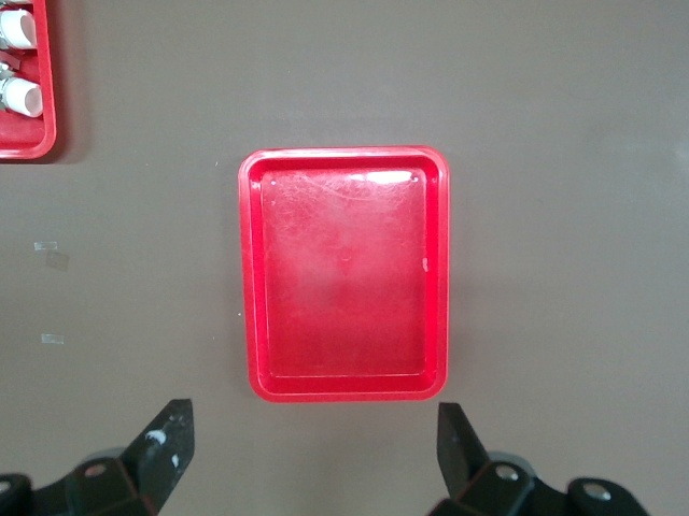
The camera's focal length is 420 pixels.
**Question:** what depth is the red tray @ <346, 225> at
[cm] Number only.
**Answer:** 56

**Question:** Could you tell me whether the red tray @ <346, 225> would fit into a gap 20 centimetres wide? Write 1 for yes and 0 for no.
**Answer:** 0

